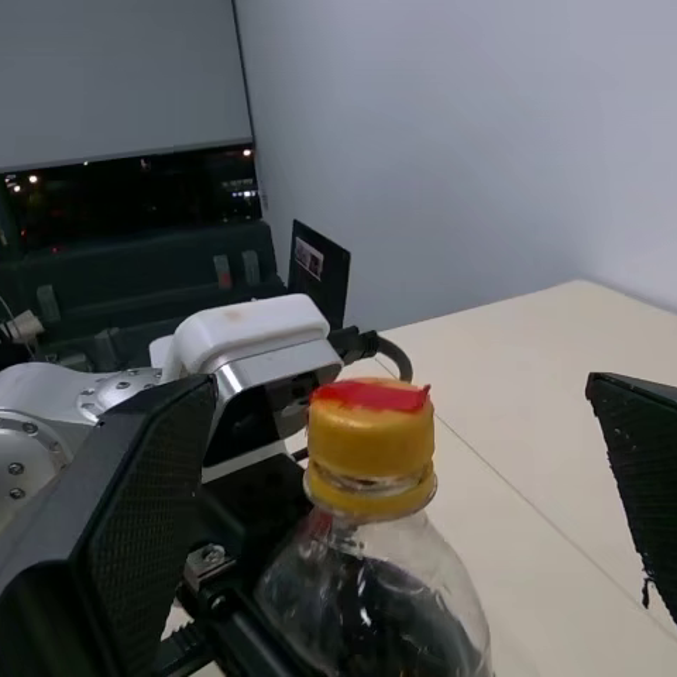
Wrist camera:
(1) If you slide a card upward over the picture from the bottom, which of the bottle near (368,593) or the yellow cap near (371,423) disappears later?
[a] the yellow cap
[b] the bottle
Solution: [a]
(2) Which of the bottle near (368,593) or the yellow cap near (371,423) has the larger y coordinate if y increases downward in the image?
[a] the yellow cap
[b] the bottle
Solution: [b]
